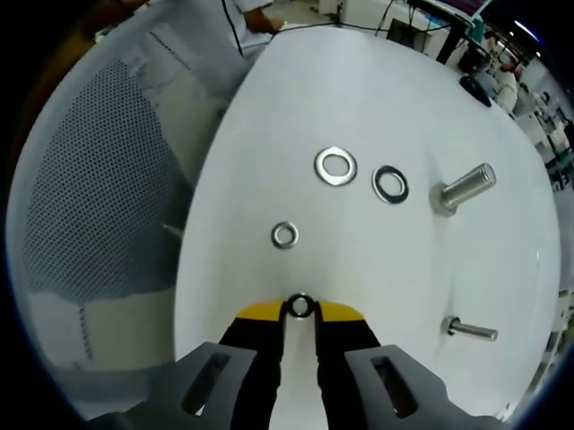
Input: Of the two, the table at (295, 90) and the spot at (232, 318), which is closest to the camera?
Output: spot at (232, 318)
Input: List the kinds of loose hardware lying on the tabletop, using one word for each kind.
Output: Washers, bolts
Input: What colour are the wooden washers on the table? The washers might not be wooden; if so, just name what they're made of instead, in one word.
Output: Metal
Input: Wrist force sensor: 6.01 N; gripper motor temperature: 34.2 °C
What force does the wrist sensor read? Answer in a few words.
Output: 6.01 N
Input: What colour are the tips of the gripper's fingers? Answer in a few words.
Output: Yellow-orange
